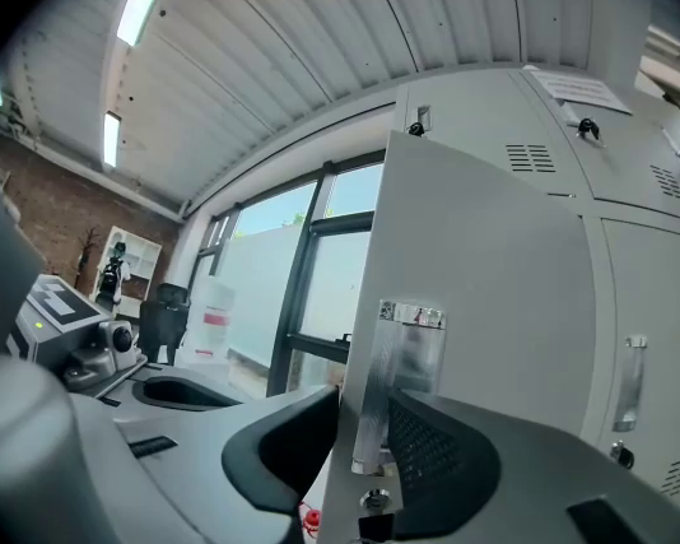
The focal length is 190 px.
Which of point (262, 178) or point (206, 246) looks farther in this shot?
point (206, 246)

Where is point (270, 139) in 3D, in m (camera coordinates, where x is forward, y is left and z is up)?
(1.742, 0.723, 1.342)

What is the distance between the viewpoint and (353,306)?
1.088 meters

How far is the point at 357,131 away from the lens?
4.233ft

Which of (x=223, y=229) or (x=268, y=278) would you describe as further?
(x=223, y=229)

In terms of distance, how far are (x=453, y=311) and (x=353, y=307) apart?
39.16 inches

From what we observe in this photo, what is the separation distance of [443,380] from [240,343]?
194.1cm

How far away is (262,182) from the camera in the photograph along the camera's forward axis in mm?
2094

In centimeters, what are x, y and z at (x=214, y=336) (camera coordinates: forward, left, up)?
(101.6, 75.3, -36.7)

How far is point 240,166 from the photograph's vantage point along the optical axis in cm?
200.4

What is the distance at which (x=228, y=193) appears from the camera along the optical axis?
239.5 centimetres

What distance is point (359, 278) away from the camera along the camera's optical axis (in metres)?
1.122

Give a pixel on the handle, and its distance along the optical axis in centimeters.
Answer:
[396,372], 10.3 centimeters

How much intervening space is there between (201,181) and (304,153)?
2.202 m

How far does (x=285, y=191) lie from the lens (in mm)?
2042

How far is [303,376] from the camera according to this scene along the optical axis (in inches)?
47.95

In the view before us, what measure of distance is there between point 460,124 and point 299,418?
441 millimetres

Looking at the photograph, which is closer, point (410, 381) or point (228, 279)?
point (410, 381)
